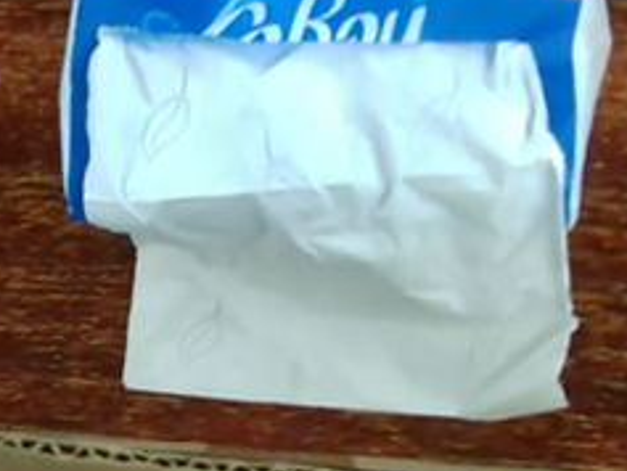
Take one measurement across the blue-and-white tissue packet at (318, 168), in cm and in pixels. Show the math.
Physical size ~ 14.0 cm
Edge pixels: (67, 168), (578, 168)
Apparent size = 578 - 67 = 511 px
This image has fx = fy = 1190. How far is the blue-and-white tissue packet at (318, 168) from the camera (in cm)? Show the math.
Distance = focal length * physical size / apparent size = 1190 * 14.0 / 511 = 32.6 cm
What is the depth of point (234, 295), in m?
0.380
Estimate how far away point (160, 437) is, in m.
0.392
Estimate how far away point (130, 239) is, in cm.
38.9
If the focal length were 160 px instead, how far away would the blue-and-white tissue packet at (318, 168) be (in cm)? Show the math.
Distance = focal length * physical size / apparent size = 160 * 14.0 / 511 = 4.4 cm
